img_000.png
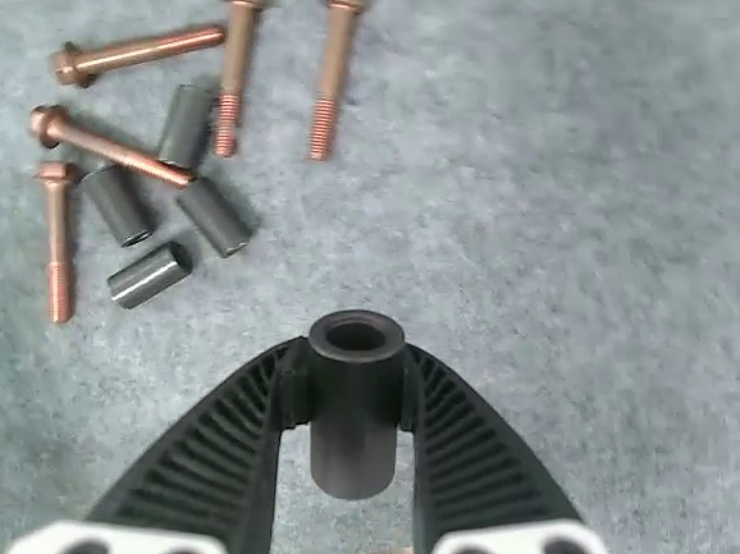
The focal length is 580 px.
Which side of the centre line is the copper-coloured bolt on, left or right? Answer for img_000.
left

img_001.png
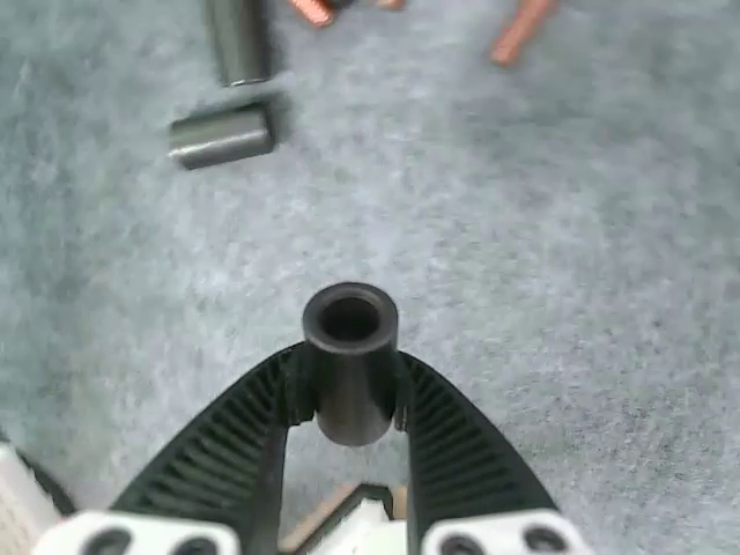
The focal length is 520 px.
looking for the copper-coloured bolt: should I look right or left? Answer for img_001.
right

